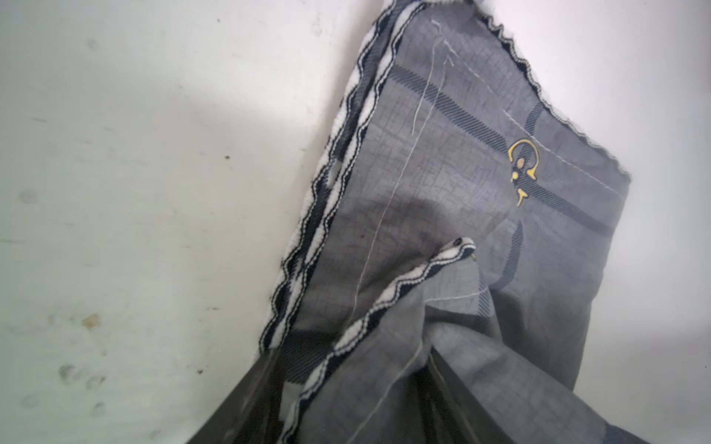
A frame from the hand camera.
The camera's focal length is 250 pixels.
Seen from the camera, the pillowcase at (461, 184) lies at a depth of 5 inches.
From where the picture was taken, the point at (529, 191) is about 6 inches away.
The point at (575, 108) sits 6 inches from the camera.
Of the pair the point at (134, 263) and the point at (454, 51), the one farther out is the point at (454, 51).
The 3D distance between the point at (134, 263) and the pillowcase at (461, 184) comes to 5 inches.
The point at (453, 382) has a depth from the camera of 3 inches.
